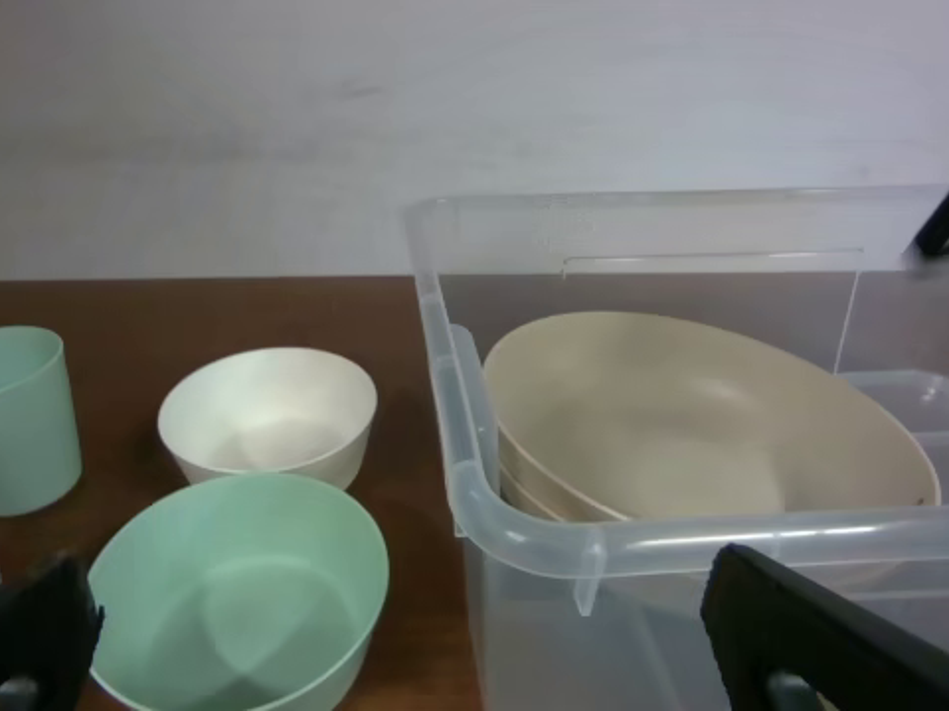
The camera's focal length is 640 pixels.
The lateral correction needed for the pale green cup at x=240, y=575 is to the left.
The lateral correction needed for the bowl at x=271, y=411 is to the left.
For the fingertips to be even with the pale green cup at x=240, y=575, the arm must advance 16 centimetres.
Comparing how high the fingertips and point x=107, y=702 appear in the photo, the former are higher.
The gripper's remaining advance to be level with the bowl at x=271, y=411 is 28 centimetres.
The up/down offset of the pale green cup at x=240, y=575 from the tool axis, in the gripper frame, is 16 centimetres down.
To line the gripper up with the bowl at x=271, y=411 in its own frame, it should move 9 centimetres left and 14 centimetres down.
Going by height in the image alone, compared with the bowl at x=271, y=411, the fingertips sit lower.
